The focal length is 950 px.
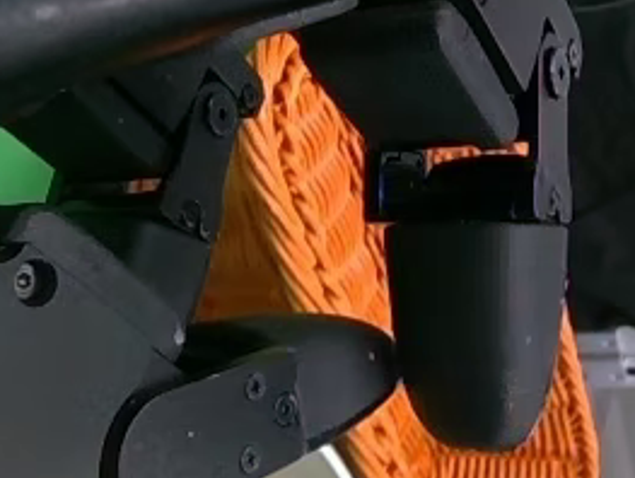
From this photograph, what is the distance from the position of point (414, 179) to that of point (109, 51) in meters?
0.073

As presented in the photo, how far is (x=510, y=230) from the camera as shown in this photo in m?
0.119

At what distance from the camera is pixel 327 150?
402mm

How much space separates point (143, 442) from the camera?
9.5 cm

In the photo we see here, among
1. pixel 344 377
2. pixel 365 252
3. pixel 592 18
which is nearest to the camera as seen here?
pixel 344 377

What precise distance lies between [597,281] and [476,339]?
90.2 centimetres

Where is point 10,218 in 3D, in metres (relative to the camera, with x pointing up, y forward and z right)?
(0.002, 0.088, -0.027)

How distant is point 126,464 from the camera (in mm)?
93

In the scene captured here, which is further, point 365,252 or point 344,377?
point 365,252

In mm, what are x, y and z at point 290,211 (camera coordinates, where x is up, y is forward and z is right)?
(8, 259, -7)

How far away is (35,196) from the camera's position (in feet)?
0.991

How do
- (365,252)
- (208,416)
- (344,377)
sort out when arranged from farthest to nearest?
(365,252) > (344,377) > (208,416)

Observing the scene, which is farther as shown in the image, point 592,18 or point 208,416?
point 592,18

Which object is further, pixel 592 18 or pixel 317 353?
pixel 592 18

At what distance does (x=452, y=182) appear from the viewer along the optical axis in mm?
131

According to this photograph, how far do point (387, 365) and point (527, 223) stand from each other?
30 mm

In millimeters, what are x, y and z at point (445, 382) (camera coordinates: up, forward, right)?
(-20, 132, 18)

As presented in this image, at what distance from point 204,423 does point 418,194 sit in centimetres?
4.8

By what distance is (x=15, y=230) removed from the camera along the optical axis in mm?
86

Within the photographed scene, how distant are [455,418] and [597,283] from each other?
89.8cm

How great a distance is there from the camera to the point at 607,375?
105.0 centimetres

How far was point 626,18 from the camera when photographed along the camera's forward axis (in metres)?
0.831

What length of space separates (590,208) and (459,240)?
86.5 cm
